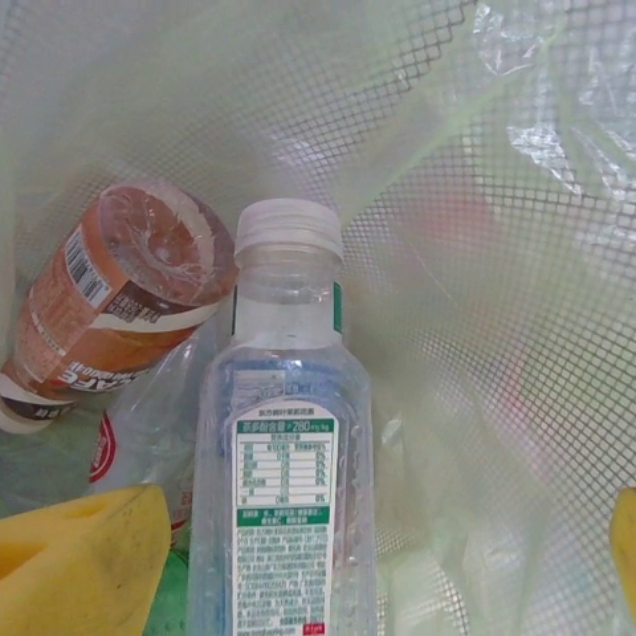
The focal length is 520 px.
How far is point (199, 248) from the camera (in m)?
0.186
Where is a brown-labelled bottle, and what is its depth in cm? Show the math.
Location: (105, 305)
Edges: (42, 273), (162, 360)
Size in pixels = sqrt((162 - 42)^2 + (360 - 273)^2) = 148 px
Real size ≈ 5.2 cm
Distance = focal length * real size / size in pixels = 520 * 5.2 / 148 = 18.3 cm
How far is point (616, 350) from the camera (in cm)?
13.6
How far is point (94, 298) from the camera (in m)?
0.172
